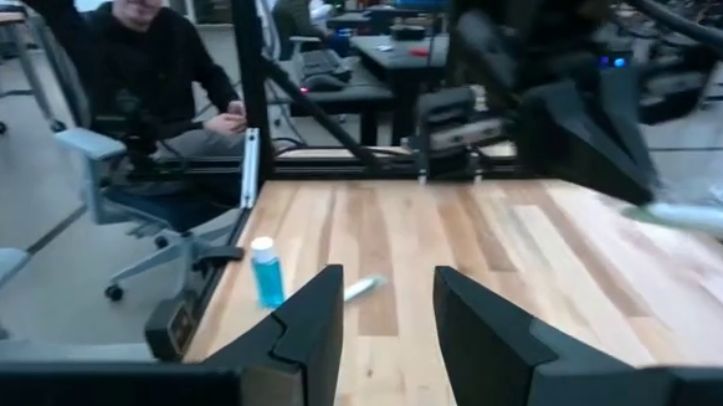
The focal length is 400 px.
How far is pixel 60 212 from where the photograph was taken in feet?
7.975

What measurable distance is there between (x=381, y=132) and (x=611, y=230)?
723 millimetres

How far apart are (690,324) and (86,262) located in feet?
7.706

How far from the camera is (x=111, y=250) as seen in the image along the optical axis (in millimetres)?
2083

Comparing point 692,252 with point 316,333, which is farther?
point 692,252

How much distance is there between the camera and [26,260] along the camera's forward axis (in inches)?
27.22

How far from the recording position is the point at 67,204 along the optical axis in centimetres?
254.3

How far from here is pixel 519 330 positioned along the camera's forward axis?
6.8 centimetres

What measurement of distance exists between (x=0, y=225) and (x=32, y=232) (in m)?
0.264

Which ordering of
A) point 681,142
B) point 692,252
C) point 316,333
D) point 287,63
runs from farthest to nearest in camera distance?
point 681,142
point 287,63
point 692,252
point 316,333

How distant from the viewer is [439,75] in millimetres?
1165

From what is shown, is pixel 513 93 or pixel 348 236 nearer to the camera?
pixel 513 93

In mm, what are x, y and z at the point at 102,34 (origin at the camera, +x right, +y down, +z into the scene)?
(-849, -554, 1304)

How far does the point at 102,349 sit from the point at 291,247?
432mm

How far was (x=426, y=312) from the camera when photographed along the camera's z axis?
0.482 meters

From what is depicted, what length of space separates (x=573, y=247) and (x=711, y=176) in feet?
10.476

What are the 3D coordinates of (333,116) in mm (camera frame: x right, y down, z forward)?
(-82, -251, 1173)

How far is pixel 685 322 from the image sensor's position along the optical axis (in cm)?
46.9

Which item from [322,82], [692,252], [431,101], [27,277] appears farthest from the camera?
[27,277]

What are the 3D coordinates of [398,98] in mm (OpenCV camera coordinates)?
(106, -304, 1188)

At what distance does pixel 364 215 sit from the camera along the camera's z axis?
27.01 inches

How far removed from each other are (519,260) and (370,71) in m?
0.955

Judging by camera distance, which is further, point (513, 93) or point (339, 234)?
point (339, 234)
